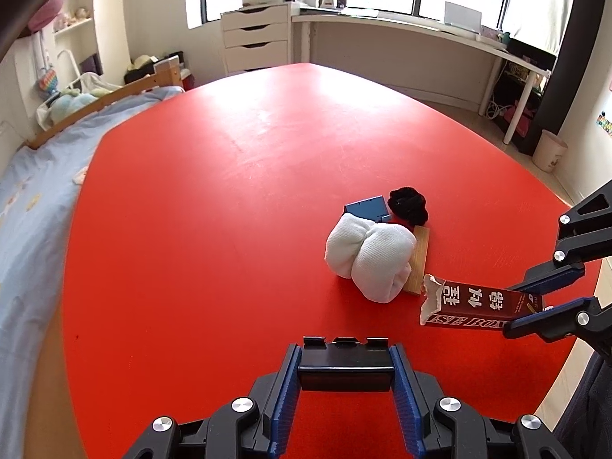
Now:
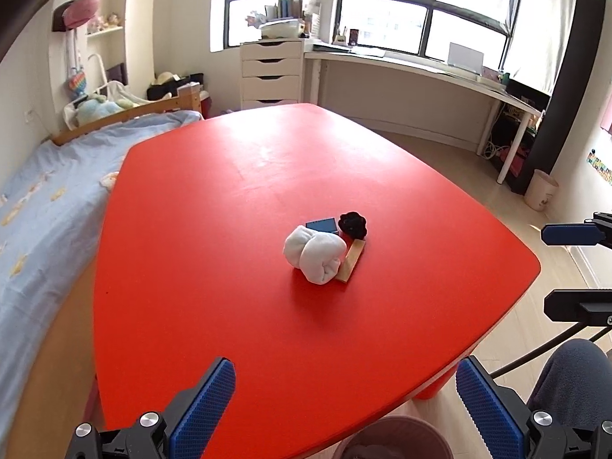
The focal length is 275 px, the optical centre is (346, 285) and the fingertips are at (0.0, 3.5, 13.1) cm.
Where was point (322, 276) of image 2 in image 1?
[389, 291]
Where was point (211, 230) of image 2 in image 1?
[206, 224]
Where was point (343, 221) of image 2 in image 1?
[397, 201]
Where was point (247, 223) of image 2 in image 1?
[256, 209]
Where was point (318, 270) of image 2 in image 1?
[386, 285]
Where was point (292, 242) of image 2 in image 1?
[340, 242]
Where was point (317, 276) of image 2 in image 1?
[383, 292]
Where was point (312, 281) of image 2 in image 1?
[373, 300]
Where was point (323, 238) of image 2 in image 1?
[391, 235]
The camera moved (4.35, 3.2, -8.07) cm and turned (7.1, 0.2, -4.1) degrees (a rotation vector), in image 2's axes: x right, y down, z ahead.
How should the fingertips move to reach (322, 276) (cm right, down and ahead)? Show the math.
Match in image 1: (389, 291)
Lens distortion: small
Without the rotation = (389, 291) rotated by (-7.1, -0.2, 4.1) degrees = (387, 328)
Parallax in x = 387 - 322 = 65 px
Pixels from centre = 387 - 346 = 41 px
Depth = (focal length * move right - pixels from centre * move ahead) / parallax = (275 * 4.35 - 41 * (-8.07)) / 65 = (1196.25 - (-330.87)) / 65 = 1527.12 / 65 = 23.5 cm
Right of the camera = (x - centre x) * depth / focal length = (322 - 346) * 23.5 / 275 = -2.1 cm
Down from the camera = (y - centre y) * depth / focal length = (276 - 285) * 23.5 / 275 = -0.8 cm
From the fingertips = (right, down, depth) - fingertips = (-2.1, -0.8, 23.5) - (0.0, 3.5, 13.1) = (-2.1, -4.3, 10.4) cm
Between the fingers? no
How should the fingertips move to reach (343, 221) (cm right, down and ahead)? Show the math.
Match in image 1: (397, 201)
Lens distortion: small
Without the rotation = (397, 201) rotated by (-7.1, -0.2, 4.1) degrees = (399, 241)
Parallax in x = 399 - 343 = 56 px
Pixels from centre = 399 - 346 = 53 px
Depth = (focal length * move right - pixels from centre * move ahead) / parallax = (275 * 4.35 - 53 * (-8.07)) / 56 = (1196.25 - (-427.71)) / 56 = 1623.96 / 56 = 29.0 cm
Right of the camera: about -0.3 cm
Down from the camera: about -7.0 cm
From the fingertips = (right, down, depth) - fingertips = (-0.3, -7.0, 29.0) - (0.0, 3.5, 13.1) = (-0.3, -10.5, 15.9) cm
Between the fingers? no
